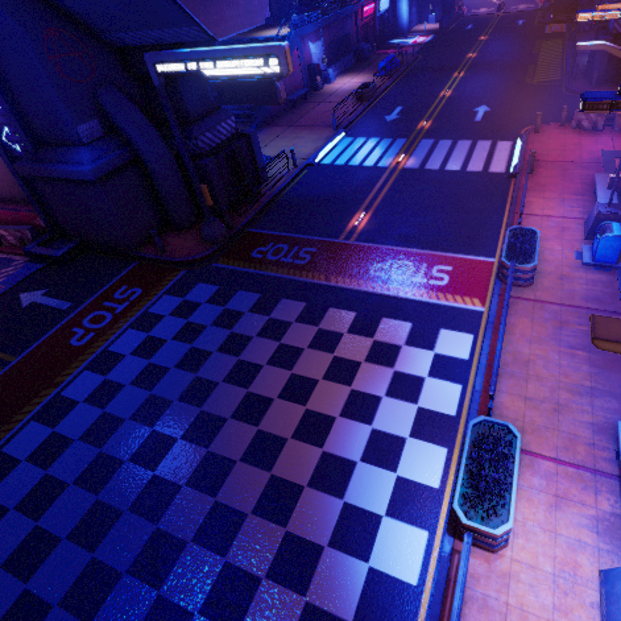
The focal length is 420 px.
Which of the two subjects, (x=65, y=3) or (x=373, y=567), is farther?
(x=65, y=3)

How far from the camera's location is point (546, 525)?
8.15 metres

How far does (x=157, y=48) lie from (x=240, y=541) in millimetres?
16352

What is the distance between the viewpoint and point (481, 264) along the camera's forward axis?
1416 cm

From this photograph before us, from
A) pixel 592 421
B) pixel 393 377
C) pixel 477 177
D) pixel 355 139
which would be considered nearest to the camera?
pixel 592 421

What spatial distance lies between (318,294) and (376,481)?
6682 millimetres

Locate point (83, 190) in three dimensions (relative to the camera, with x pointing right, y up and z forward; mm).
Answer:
(-8926, 4869, 17121)

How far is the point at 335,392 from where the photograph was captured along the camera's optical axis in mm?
11537

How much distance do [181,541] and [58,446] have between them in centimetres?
475

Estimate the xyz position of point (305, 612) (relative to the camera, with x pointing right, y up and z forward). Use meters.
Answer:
(-0.04, -5.35, 8.25)

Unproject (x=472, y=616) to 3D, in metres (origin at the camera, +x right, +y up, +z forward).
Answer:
(2.77, -5.09, 7.49)

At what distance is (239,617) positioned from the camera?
843 centimetres

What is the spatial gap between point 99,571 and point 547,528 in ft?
29.2

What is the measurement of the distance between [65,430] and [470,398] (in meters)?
10.8

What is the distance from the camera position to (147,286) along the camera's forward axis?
16796 millimetres

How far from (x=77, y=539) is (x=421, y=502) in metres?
7.43

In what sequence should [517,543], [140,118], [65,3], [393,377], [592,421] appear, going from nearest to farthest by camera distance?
[517,543]
[592,421]
[393,377]
[65,3]
[140,118]

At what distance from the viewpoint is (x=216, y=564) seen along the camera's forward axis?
360 inches

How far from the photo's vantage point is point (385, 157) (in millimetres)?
21917

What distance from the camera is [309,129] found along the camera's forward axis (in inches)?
1045

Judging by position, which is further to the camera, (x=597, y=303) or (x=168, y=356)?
(x=168, y=356)

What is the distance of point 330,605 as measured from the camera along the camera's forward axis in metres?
8.23

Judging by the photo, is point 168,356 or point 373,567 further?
point 168,356
